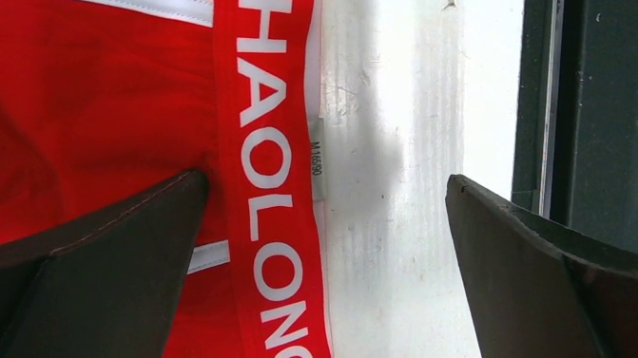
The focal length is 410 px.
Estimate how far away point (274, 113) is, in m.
0.152
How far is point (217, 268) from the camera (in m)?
0.156
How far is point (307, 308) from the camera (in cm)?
16.8
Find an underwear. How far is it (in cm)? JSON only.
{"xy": [80, 73], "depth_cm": 13.3}
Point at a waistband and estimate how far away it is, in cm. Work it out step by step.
Location: (265, 140)
Edges: (221, 130), (307, 129)
Apparent size = sqrt((307 - 221)^2 + (130 - 129)^2) = 86 px
Real size: about 3.2 cm
Depth = focal length * real size / apparent size = 410 * 3.2 / 86 = 15.3 cm
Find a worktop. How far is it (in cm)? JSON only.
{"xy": [394, 45], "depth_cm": 16.9}
